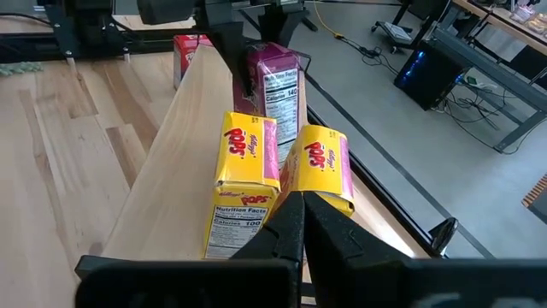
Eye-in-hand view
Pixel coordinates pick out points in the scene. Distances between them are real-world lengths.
Point (502, 180) is how far from point (254, 153)?
I'd say 2.86m.
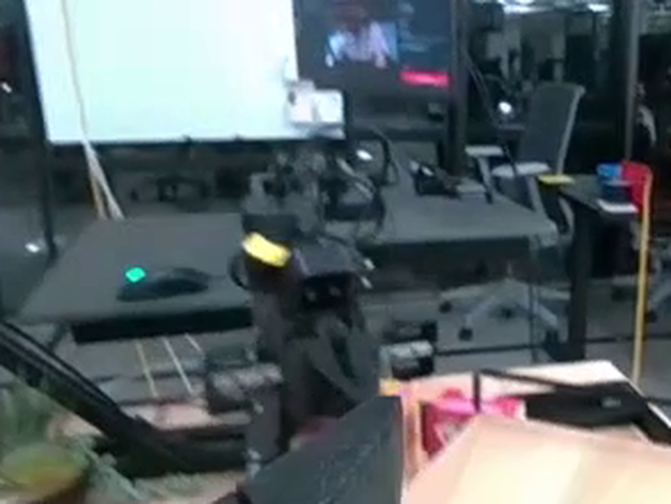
Point (204, 33) is how far from point (605, 356)?
I'd say 2.28m.
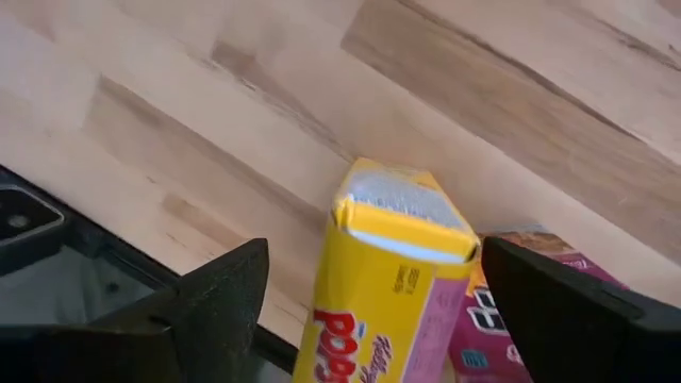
Point (106, 142) is how far from point (583, 234)?
I'd say 0.30m.
